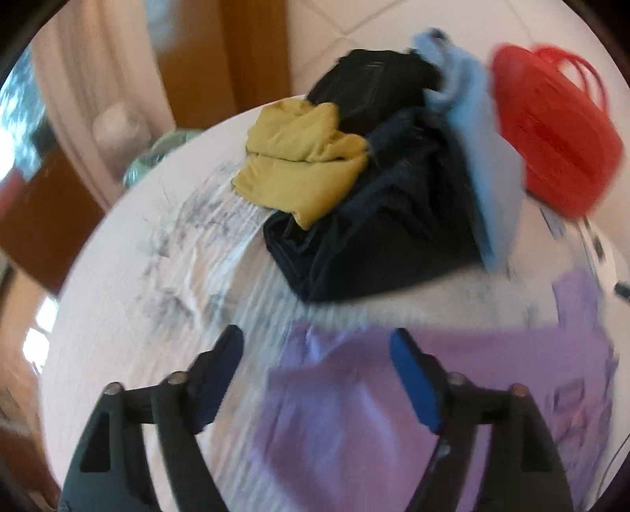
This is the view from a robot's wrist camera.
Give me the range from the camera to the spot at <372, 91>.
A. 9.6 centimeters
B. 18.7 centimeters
B. 18.7 centimeters
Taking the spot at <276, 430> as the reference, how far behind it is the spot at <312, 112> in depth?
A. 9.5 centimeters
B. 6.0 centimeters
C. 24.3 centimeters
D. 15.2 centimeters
B. 6.0 centimeters
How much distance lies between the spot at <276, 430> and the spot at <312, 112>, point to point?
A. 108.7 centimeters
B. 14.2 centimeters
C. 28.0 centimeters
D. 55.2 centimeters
C. 28.0 centimeters
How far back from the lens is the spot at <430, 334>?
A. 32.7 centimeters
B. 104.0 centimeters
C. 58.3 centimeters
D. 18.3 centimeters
D. 18.3 centimeters
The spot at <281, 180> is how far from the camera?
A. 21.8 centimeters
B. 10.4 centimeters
A. 21.8 centimeters
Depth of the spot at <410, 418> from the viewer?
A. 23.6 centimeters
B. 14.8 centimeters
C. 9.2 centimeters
B. 14.8 centimeters
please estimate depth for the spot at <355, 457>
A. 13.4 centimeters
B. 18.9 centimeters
A. 13.4 centimeters
